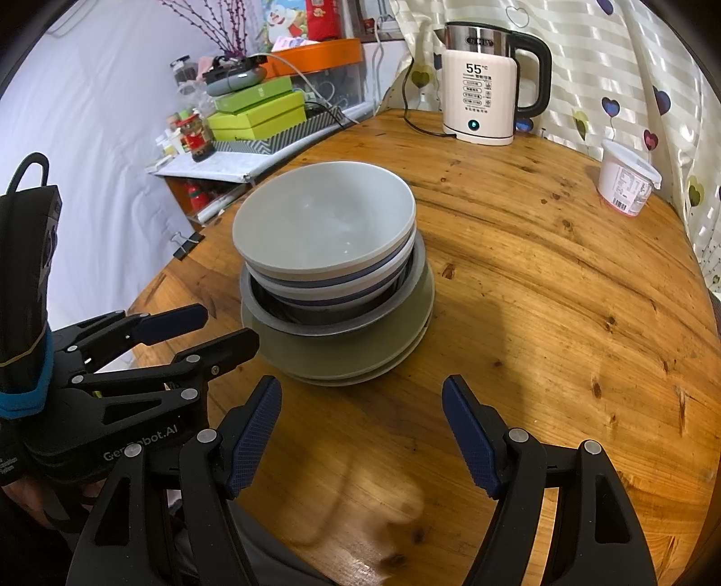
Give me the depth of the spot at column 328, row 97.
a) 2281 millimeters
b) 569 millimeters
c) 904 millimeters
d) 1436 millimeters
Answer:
b
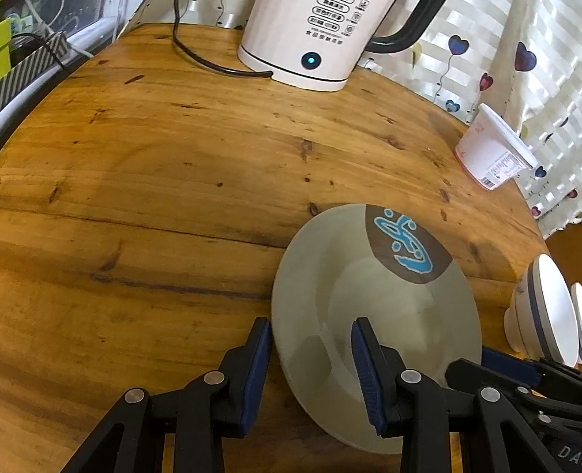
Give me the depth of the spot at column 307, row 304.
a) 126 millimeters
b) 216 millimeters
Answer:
a
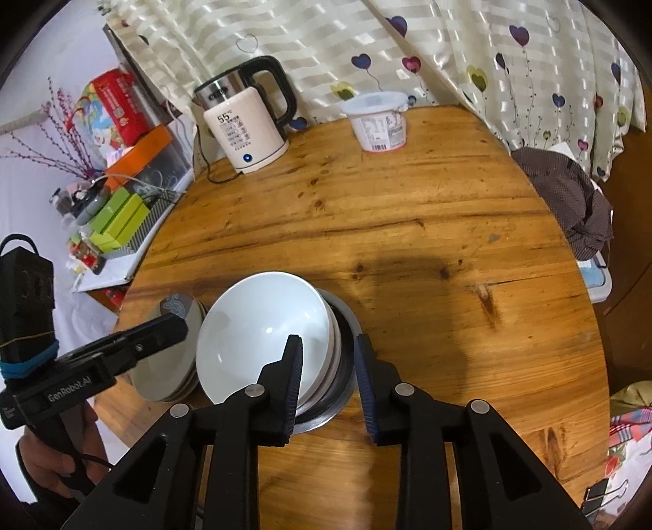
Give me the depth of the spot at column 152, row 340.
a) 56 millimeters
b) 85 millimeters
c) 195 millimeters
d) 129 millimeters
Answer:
d
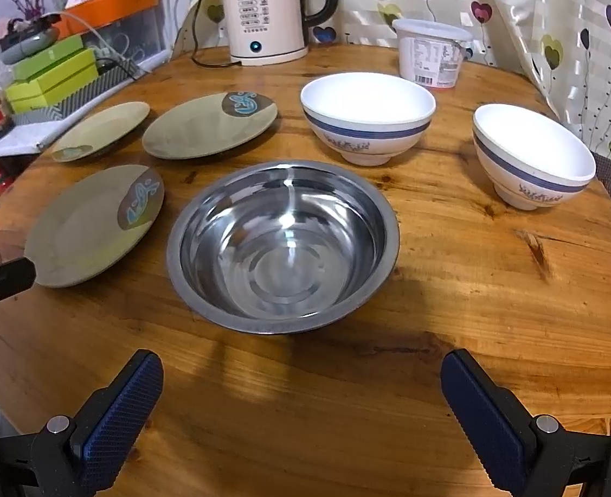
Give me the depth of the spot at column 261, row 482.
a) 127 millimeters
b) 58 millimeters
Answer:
a
